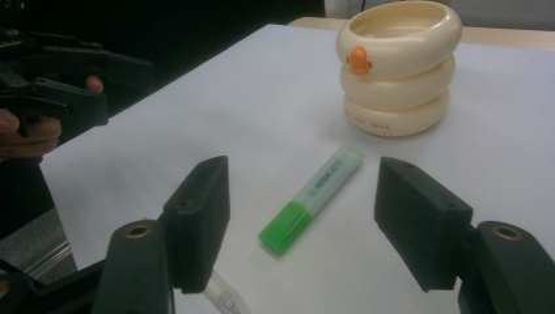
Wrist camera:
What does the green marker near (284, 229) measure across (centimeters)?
Roughly 2.3 cm.
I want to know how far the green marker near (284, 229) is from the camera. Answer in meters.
The depth is 0.219 m.
